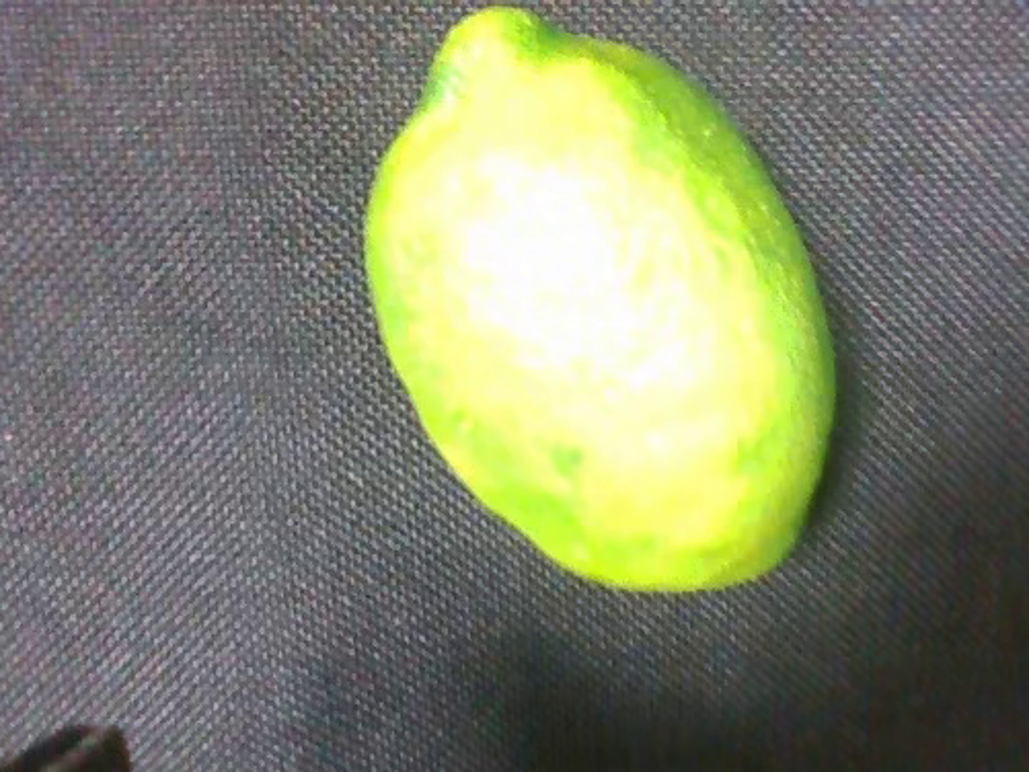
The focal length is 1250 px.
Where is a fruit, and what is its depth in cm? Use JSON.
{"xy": [594, 292], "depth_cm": 16.4}
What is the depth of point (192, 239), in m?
0.217
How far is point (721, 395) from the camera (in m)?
0.171
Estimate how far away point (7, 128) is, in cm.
21.0
